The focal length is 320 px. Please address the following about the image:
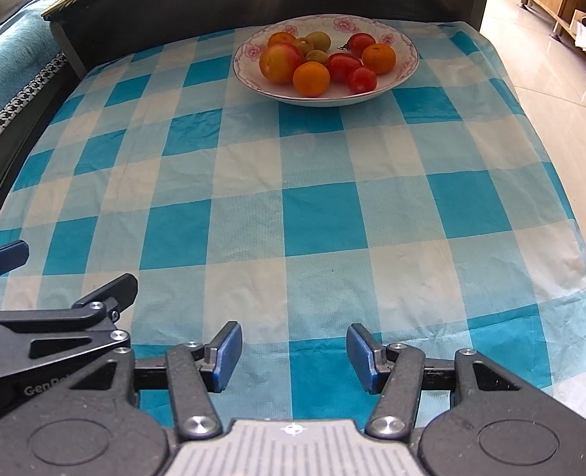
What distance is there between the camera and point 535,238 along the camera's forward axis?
0.170 metres

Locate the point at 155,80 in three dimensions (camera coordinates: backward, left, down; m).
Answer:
(-0.330, 0.165, -0.192)

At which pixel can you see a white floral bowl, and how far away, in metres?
(402,76), 0.230 metres

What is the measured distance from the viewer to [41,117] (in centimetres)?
37.7

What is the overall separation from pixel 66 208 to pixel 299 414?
26.3 cm

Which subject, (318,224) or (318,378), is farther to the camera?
(318,224)

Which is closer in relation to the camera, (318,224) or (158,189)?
(318,224)

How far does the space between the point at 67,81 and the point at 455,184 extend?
60.8 centimetres

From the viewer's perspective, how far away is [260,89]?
0.807 feet

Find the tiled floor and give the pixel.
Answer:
(549,50)

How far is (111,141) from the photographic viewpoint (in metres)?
0.281

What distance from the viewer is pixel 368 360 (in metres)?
0.091

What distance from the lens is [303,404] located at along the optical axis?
0.495ft

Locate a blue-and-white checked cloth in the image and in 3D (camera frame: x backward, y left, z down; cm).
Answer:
[312,214], at (-20.9, -1.3, -1.6)

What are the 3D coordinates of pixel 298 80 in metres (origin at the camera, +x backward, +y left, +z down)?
(-0.250, -0.004, -0.134)

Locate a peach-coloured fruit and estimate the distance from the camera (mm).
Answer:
(280, 63), 254 mm

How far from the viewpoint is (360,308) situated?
0.173 meters

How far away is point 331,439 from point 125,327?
0.584 feet

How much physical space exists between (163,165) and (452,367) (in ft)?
0.830

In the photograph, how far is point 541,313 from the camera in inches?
5.78
